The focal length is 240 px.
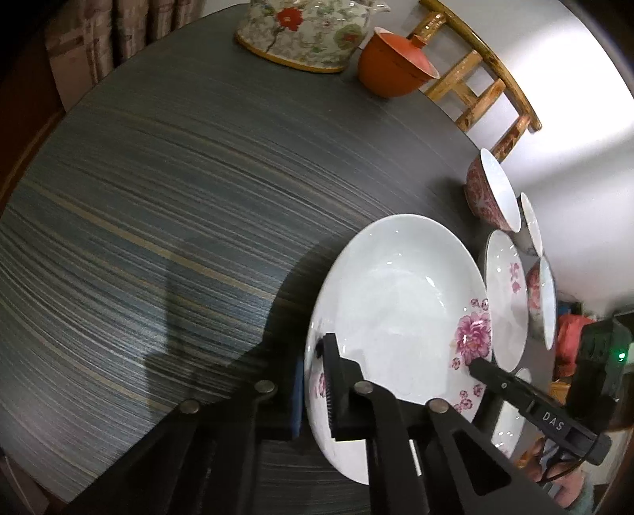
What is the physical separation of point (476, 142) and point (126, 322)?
2.562 feet

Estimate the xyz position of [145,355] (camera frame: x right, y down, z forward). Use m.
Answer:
(-0.085, 0.041, 0.097)

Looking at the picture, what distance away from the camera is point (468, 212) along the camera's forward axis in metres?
0.251

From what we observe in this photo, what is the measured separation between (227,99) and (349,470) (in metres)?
0.254

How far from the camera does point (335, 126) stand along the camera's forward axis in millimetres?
178

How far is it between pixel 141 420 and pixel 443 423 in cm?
13.8

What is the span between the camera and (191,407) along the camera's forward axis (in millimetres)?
64

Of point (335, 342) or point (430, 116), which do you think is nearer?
point (335, 342)

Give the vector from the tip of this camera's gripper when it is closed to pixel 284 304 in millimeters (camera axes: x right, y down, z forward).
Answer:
(-15, -18, 4)

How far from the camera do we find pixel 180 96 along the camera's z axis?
0.123m

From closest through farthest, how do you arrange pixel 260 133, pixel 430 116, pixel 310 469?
pixel 310 469 < pixel 260 133 < pixel 430 116

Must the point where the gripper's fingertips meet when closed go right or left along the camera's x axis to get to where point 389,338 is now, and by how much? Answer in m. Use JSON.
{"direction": "right", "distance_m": 0.052}

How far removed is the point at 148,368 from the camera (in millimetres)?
96

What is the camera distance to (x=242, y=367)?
0.386 feet

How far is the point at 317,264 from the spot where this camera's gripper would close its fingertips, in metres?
0.044

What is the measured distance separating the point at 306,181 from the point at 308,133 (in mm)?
46

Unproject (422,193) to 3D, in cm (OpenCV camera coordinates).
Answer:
(10.6, -7.7, 21.0)

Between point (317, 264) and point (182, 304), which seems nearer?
point (182, 304)

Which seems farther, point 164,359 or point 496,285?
point 496,285

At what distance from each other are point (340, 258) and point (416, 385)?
0.121 meters

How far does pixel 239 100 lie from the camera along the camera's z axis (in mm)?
144

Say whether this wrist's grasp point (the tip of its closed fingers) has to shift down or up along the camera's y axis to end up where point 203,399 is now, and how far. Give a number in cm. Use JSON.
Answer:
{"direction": "down", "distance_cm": 3.1}

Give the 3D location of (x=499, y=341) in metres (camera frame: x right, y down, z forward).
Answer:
(0.230, 0.084, 0.227)

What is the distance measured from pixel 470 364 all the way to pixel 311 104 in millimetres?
265

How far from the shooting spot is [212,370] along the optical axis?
0.363 feet

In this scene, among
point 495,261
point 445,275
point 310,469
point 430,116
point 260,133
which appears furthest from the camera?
point 430,116

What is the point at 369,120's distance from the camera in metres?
0.200
